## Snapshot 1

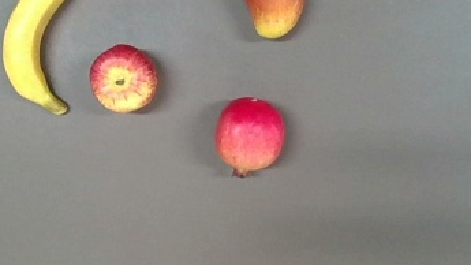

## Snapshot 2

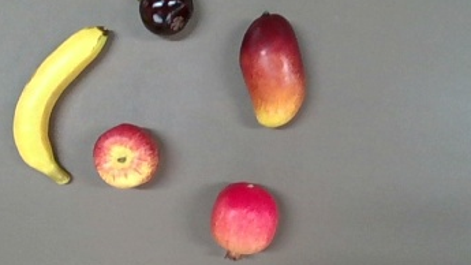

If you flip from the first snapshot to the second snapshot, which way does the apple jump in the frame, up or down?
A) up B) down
B) down
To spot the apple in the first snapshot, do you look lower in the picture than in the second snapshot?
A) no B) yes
A) no
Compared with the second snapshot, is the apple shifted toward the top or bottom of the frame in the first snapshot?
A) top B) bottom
A) top
